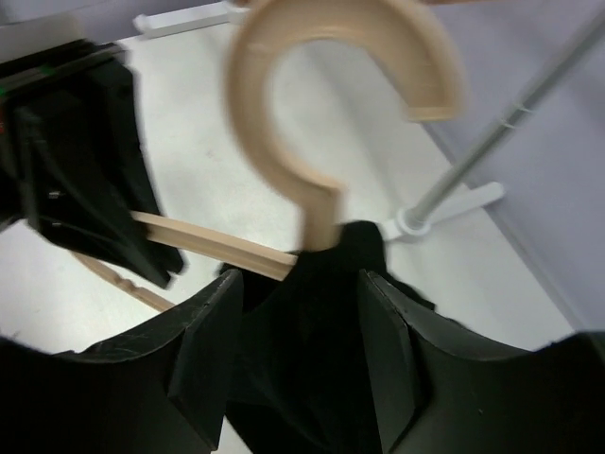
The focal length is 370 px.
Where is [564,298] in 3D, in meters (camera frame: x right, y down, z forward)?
(0.426, 0.117, 0.591)

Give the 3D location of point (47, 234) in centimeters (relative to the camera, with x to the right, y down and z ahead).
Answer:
(-13.7, 0.5, 20.0)

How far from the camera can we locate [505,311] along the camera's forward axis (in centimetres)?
56.2

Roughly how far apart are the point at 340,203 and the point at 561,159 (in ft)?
1.740

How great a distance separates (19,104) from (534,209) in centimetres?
65.7

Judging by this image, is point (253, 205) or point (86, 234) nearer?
point (86, 234)

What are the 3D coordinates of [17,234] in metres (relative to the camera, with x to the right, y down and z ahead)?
(-0.368, 0.011, 0.480)

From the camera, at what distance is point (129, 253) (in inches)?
8.11

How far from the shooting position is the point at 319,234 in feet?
0.474

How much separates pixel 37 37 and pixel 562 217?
2.123 feet

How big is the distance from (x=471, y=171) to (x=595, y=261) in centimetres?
28.0

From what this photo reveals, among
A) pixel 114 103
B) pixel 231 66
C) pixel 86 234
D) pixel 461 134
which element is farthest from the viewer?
pixel 461 134

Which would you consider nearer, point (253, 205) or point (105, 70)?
point (105, 70)

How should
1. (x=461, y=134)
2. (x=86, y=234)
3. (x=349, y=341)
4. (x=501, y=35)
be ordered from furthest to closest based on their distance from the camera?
(x=461, y=134), (x=501, y=35), (x=86, y=234), (x=349, y=341)

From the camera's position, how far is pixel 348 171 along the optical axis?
2.004 ft

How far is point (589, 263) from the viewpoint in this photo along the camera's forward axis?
1.784ft

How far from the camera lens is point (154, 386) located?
0.064 m

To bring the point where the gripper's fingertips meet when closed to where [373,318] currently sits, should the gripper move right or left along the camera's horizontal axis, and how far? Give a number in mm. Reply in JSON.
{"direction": "right", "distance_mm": 23}

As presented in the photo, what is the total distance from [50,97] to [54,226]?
0.250 ft

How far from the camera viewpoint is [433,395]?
0.063 m

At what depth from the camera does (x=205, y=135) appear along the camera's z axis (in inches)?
23.20

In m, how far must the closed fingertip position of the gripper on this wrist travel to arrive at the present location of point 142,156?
0.116

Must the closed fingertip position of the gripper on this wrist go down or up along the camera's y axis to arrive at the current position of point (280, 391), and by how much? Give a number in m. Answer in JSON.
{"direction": "down", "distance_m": 0.049}

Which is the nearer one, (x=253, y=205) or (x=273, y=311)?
(x=273, y=311)

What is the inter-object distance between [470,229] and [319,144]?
0.285 m

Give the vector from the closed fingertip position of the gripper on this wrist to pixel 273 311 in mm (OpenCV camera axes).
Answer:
(-11, 15, 6)

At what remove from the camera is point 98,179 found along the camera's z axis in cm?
17.8
